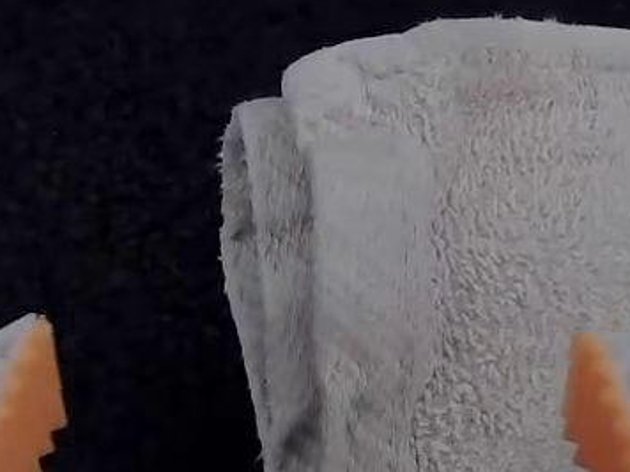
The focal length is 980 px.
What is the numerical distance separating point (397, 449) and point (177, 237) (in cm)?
6.5

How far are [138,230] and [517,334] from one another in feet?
0.239

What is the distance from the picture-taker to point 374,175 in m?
0.140

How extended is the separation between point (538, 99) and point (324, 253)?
0.047m

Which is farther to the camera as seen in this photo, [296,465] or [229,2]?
[229,2]

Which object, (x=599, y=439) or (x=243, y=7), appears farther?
(x=243, y=7)

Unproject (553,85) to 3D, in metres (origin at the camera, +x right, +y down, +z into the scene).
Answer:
(0.039, -0.024, 0.155)

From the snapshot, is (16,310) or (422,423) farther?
(16,310)

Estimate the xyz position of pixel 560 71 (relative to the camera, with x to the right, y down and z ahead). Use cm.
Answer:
(4.1, -2.7, 15.6)

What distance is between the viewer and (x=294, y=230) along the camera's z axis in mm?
142

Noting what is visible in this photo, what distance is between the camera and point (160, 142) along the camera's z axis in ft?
0.599

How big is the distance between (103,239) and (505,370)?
0.077m

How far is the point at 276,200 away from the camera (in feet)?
0.476

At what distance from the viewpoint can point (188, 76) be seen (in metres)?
0.188

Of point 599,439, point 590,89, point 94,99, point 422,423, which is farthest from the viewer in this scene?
point 94,99

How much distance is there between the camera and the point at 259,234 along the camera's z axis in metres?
0.146

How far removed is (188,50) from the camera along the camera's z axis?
0.622 feet

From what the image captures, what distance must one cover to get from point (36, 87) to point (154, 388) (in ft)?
0.208

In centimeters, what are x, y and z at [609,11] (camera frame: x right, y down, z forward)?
(6.6, -5.0, 20.6)

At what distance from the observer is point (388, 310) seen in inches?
5.34

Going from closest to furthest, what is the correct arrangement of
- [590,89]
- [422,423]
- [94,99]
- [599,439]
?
[599,439], [422,423], [590,89], [94,99]

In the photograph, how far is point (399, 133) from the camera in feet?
0.468

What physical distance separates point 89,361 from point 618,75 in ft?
0.347
